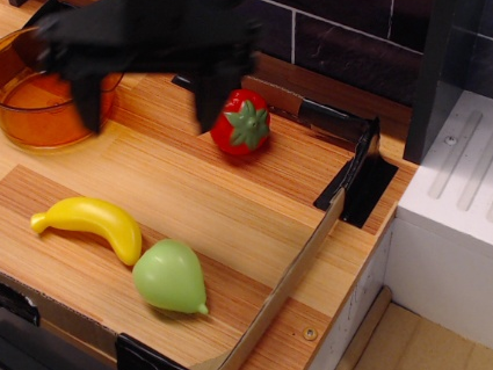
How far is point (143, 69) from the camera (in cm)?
33.6
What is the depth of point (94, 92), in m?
0.329
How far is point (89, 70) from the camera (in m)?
0.322
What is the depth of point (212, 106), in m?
0.354
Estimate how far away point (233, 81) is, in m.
0.342
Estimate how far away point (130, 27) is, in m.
0.303
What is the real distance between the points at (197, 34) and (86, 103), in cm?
6.4
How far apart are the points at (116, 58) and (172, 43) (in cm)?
3.1
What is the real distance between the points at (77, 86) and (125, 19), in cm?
4.5
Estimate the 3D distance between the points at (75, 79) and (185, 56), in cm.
5.2
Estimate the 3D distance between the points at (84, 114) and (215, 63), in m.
0.068
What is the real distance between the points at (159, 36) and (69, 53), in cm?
4.3
